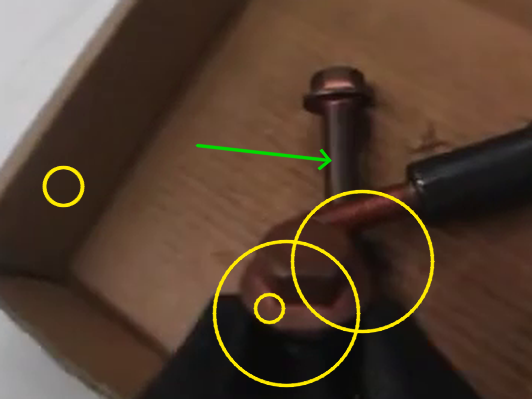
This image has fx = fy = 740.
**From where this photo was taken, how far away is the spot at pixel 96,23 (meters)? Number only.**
0.255

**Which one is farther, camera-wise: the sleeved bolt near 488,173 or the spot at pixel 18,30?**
spot at pixel 18,30

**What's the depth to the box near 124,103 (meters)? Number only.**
0.215

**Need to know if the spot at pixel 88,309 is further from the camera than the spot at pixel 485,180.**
yes

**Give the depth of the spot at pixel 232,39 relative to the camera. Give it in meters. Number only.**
0.238

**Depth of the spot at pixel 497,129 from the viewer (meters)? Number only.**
0.208

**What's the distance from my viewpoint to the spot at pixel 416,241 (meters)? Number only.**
0.207

